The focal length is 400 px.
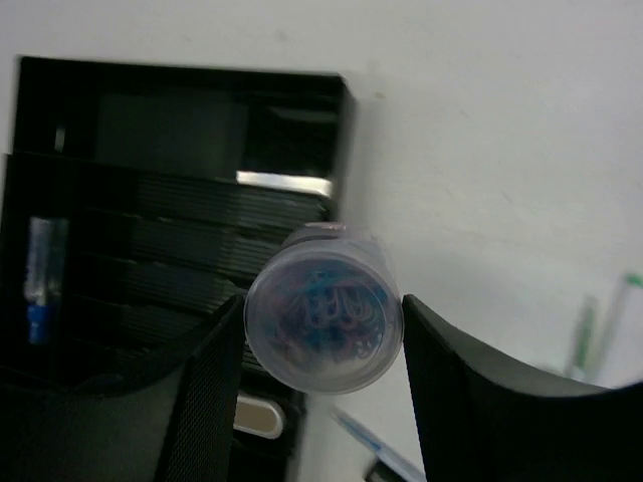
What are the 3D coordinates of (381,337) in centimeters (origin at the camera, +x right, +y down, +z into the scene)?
(2.0, 3.5, 15.1)

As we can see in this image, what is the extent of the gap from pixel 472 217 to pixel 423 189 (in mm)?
45

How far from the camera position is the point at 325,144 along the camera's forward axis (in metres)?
0.338

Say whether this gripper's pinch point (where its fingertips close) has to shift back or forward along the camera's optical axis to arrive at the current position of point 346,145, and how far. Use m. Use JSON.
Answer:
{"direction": "forward", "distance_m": 0.167}

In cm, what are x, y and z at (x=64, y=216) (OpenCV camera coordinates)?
(-27.0, -3.2, 39.9)

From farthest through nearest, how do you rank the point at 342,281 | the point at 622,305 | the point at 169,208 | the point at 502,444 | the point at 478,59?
the point at 169,208 → the point at 478,59 → the point at 622,305 → the point at 342,281 → the point at 502,444

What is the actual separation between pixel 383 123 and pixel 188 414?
29.6cm

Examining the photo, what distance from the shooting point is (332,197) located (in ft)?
0.976

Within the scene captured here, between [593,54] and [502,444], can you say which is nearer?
[502,444]

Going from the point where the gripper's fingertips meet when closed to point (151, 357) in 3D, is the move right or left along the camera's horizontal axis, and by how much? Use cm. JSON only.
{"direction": "left", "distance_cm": 3.8}

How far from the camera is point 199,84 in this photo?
1.168 feet

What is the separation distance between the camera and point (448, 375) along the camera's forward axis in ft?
0.288

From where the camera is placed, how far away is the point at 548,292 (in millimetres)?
300

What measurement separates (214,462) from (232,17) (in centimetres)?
38.2

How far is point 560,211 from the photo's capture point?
296 millimetres

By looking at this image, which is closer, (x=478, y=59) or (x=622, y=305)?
(x=622, y=305)

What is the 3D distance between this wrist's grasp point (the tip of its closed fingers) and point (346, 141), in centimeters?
19.3

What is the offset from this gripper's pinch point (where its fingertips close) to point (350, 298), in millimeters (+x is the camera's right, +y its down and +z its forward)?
(9, 2, 0)

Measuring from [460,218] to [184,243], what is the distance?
250 mm

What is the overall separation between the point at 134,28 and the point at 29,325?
1.063 feet

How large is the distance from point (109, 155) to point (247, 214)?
6.76 inches

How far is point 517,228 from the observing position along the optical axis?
0.305 metres

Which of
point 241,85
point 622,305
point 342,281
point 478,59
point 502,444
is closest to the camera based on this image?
point 502,444

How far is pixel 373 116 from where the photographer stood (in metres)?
0.332

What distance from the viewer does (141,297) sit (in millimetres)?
389

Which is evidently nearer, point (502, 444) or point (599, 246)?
point (502, 444)

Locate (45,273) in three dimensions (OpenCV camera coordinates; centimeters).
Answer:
(-28.6, 2.7, 39.3)
